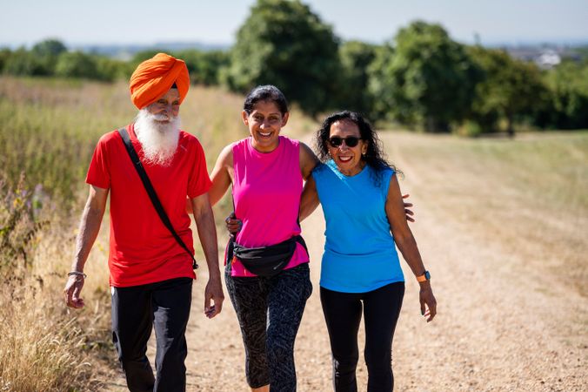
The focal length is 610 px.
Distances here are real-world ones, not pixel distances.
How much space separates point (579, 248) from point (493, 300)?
144 inches

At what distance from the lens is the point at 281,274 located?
355 cm

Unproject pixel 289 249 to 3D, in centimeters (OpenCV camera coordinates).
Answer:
(-3, 31, 353)

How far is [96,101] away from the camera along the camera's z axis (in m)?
16.9

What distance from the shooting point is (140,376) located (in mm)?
3406

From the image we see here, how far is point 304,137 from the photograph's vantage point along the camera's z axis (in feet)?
73.0

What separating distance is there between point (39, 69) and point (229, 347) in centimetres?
3497

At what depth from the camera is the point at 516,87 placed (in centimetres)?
4709

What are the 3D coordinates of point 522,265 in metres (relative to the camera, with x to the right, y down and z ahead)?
(3.20, 0.97, 8.58)

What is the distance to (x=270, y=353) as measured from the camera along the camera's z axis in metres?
3.38

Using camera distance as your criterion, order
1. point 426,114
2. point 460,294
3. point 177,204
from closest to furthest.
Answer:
1. point 177,204
2. point 460,294
3. point 426,114

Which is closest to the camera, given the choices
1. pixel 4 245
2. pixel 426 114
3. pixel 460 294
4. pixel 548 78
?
pixel 4 245

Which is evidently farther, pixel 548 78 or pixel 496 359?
pixel 548 78

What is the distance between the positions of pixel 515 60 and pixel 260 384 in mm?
51781

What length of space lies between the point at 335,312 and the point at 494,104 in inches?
1909

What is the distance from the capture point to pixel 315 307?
6.79 meters

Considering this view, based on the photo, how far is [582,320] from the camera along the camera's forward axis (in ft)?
20.3

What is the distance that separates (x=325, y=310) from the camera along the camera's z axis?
3641 mm

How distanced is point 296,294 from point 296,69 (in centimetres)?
3689

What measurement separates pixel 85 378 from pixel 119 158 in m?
2.02

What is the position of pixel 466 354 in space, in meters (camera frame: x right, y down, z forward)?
(1.50, 1.37, 5.33)

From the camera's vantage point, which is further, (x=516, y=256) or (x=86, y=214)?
(x=516, y=256)

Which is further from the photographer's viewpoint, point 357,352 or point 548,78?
point 548,78
